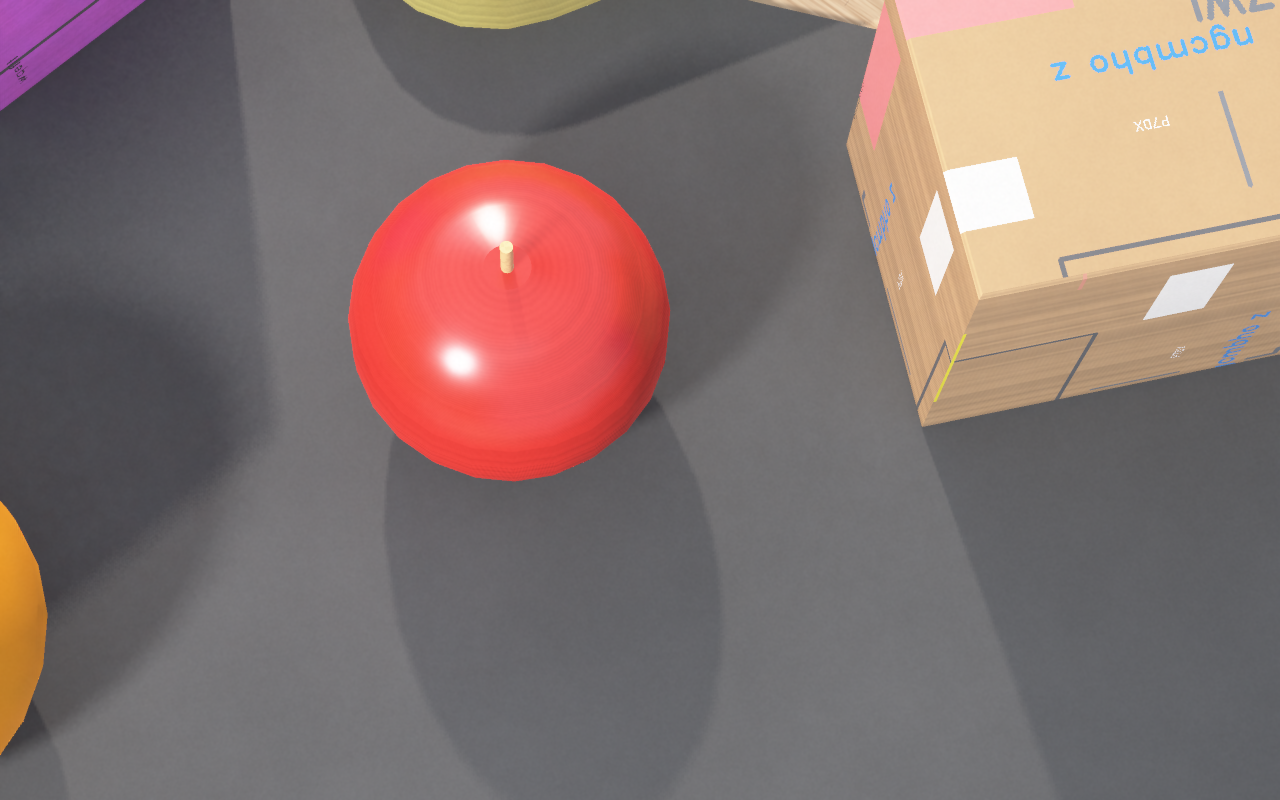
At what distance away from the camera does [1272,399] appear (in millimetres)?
539

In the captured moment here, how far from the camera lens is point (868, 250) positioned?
0.547 m

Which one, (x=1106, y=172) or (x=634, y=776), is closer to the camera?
(x=1106, y=172)

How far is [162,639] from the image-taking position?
1.689 ft

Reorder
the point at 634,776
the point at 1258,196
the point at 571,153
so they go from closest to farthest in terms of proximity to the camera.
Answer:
1. the point at 1258,196
2. the point at 634,776
3. the point at 571,153

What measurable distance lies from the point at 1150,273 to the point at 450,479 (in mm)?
152

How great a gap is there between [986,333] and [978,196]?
0.095 feet

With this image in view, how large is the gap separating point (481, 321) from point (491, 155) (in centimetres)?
8.3

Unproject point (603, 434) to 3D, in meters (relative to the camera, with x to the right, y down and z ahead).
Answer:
(-0.007, 0.007, 0.495)

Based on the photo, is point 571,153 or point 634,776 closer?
point 634,776

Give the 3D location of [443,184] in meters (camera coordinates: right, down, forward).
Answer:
(-0.039, -0.042, 0.495)

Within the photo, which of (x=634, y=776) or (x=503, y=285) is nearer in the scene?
(x=503, y=285)

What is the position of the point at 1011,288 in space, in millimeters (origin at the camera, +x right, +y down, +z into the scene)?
(68, -20, 462)

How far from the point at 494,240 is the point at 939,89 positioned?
0.089 m

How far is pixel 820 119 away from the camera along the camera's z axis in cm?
55.6

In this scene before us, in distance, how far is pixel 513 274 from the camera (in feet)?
1.571

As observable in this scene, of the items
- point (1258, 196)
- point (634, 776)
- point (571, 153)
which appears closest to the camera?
point (1258, 196)

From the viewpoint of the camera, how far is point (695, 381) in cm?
53.6

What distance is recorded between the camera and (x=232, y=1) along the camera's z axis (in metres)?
0.561

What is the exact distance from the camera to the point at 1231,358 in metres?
0.536

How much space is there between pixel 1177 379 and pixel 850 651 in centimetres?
9.4

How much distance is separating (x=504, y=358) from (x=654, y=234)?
0.262 feet

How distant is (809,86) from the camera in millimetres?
559
